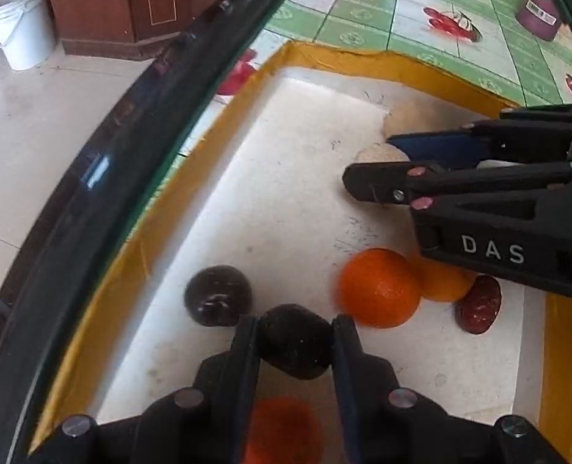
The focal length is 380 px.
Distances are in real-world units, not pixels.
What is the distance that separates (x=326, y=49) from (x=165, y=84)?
10.4 centimetres

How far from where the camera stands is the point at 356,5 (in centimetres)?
31.3

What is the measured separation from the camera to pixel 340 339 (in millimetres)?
102

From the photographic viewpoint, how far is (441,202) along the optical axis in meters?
0.107

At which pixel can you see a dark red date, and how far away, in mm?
[480, 305], 154 mm

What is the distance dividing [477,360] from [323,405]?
79 millimetres

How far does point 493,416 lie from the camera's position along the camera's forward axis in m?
0.144

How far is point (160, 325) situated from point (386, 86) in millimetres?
191

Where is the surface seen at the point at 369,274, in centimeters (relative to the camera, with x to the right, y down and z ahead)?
(3.3, 1.7, 14.6)

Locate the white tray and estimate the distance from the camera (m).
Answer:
(293, 176), 0.200 m

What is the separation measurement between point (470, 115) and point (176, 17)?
1.420 meters

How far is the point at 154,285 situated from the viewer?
15.5 centimetres

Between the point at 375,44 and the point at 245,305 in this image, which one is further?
the point at 375,44

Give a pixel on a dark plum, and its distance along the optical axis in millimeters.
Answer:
(218,296), 144 millimeters

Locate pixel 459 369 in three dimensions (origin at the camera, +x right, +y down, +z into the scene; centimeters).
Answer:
(8.2, 6.6, 15.6)

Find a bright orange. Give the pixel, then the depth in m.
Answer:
(380, 287), 0.143 m

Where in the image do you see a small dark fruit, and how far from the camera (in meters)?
[296,341], 0.110 meters

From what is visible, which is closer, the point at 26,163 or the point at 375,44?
the point at 375,44

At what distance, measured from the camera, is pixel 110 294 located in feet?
0.405

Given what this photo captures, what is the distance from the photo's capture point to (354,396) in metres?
0.078

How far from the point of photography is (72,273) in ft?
0.509

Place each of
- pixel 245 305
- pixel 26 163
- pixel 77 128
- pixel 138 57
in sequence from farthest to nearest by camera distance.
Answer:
pixel 138 57, pixel 77 128, pixel 26 163, pixel 245 305
